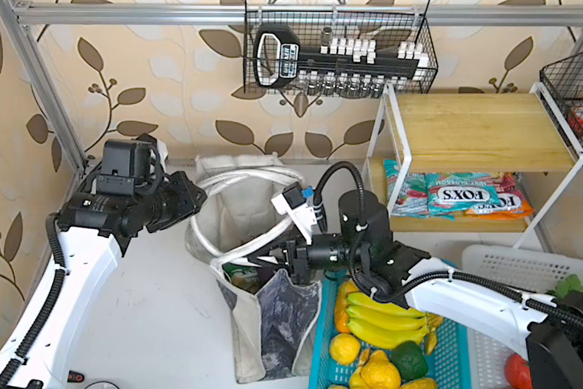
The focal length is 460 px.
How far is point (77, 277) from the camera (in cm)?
48.4
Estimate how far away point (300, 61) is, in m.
0.851
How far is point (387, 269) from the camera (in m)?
0.653
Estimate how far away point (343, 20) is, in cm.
92.9
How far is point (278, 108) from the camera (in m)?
1.139
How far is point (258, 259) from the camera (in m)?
0.748
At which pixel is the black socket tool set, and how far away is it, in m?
(330, 65), 0.867 m
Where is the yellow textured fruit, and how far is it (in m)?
(377, 369), 0.821 m
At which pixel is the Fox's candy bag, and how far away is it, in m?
(448, 195), 0.885 m
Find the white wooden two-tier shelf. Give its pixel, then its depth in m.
(468, 133), 0.811 m
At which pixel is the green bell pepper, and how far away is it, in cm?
(409, 356), 83.3 cm
